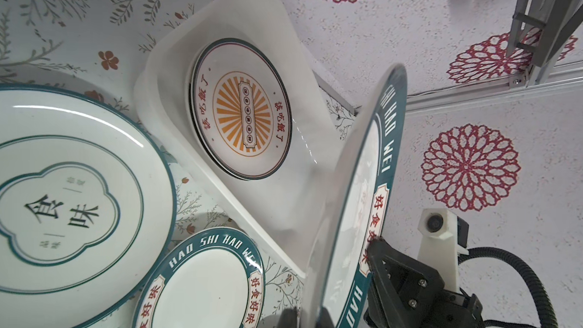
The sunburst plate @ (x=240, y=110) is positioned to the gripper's left.
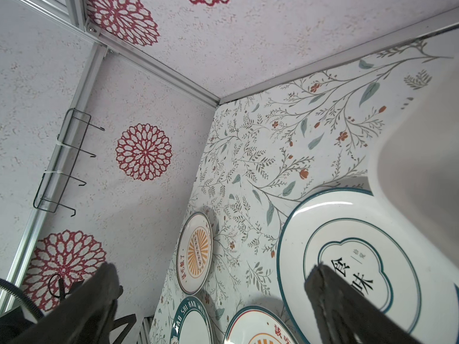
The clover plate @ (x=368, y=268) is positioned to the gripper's right.
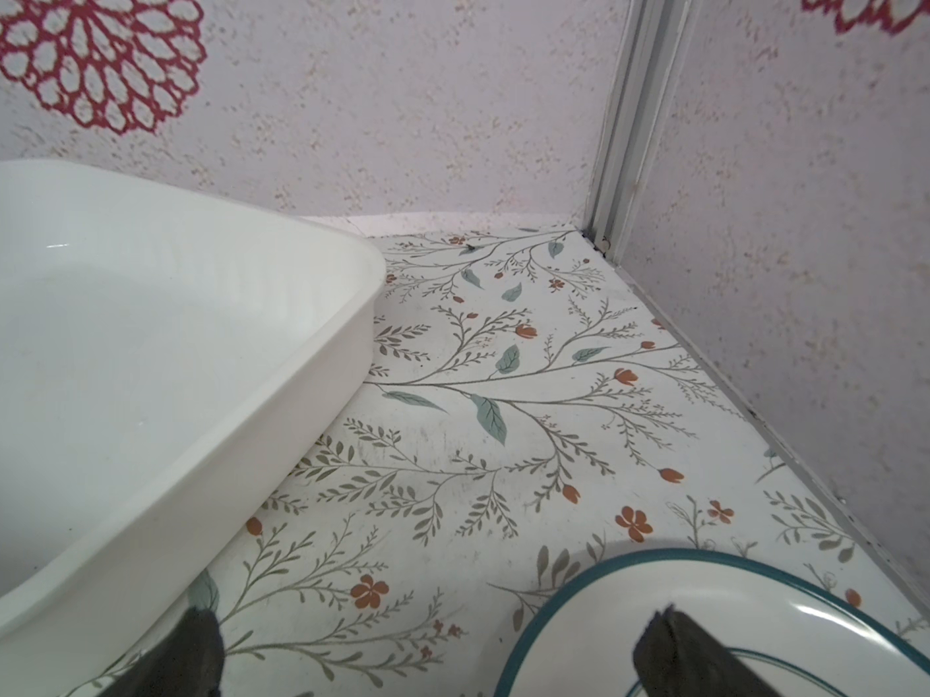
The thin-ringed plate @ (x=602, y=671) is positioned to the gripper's right.
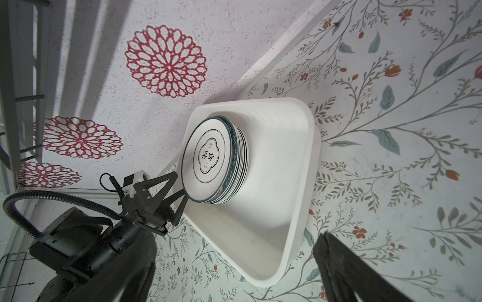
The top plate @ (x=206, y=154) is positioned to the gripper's left.
